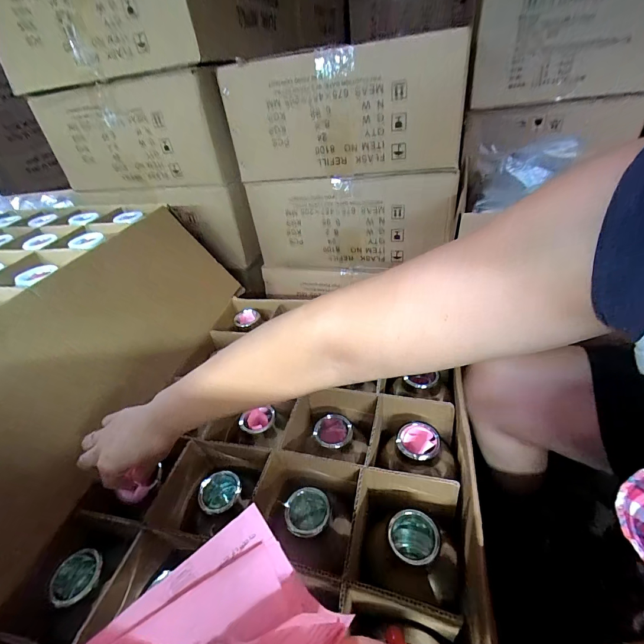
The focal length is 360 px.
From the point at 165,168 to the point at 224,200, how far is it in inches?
5.66

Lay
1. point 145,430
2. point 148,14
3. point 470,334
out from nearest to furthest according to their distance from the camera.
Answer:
1. point 470,334
2. point 145,430
3. point 148,14

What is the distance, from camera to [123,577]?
37.4 cm

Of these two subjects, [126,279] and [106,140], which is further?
[106,140]

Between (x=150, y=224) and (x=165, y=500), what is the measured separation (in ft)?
1.665

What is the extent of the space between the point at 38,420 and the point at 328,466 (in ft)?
1.185

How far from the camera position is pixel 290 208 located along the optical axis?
0.808 meters

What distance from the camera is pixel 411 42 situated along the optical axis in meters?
0.594

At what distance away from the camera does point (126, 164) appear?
32.66 inches

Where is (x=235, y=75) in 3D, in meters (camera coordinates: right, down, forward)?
(-0.161, -0.458, 0.661)

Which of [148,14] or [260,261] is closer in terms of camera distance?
[148,14]

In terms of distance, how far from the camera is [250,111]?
2.304ft

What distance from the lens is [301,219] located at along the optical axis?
81.4 centimetres

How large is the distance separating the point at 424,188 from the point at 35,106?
874mm

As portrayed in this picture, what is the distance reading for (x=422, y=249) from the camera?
78.7 cm

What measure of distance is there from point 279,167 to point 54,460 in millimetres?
663

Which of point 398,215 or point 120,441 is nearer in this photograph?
point 120,441

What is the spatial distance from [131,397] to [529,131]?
3.988 ft

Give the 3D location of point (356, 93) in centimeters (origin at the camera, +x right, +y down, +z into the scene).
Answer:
(6.1, -40.6, 63.3)

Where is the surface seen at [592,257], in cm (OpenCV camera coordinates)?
(13.0, -3.1, 17.1)

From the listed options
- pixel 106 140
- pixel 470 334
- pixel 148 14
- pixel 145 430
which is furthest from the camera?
pixel 106 140

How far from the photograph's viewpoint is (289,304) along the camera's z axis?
73.5cm

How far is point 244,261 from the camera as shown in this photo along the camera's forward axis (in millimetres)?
923
